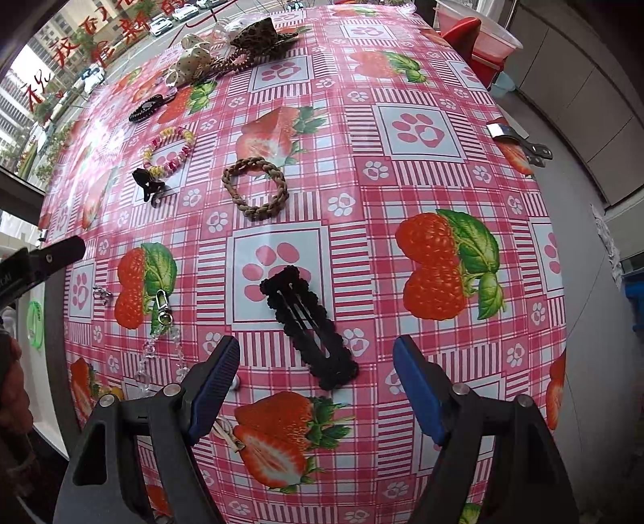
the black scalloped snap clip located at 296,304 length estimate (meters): 0.082
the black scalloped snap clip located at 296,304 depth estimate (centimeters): 15.8
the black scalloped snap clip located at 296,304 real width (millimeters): 27
